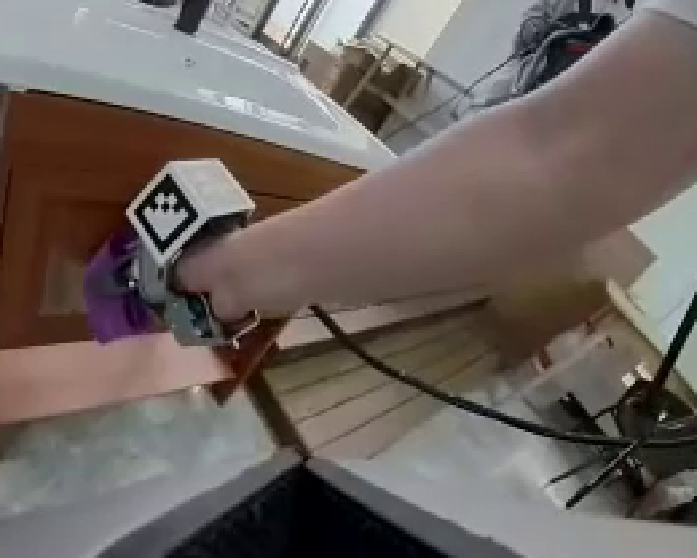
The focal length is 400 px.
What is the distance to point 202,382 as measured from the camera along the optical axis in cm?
110.8

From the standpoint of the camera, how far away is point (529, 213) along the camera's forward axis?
0.249 meters

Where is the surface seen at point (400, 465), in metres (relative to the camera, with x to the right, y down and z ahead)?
(0.224, 0.763, 1.584)

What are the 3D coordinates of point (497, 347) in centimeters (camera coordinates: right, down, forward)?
(110.9, 50.9, 294.1)

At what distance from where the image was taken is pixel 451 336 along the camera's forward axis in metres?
2.562

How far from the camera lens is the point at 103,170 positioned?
0.424 metres

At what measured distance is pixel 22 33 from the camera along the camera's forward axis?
1.030ft

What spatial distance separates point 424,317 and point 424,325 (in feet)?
0.508

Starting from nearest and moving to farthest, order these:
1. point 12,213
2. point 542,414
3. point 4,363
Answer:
point 12,213 → point 4,363 → point 542,414

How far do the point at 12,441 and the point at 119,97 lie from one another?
936mm

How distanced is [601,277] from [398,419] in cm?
219.0

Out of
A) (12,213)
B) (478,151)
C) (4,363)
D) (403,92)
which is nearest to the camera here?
(478,151)

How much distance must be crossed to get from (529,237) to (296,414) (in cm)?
118.4

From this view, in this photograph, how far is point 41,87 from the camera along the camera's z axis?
1.017ft

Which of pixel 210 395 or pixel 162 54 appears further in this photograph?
pixel 210 395

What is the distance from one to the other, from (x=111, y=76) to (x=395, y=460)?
162.3cm

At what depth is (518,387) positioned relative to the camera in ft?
8.191

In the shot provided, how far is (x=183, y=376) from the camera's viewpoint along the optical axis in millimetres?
1084

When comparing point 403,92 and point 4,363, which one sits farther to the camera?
point 403,92

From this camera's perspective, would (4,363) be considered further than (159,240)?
Yes

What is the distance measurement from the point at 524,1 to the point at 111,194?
12.906 feet

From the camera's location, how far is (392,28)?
162.87 inches

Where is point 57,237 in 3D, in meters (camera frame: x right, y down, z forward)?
(-0.378, -0.052, 0.443)
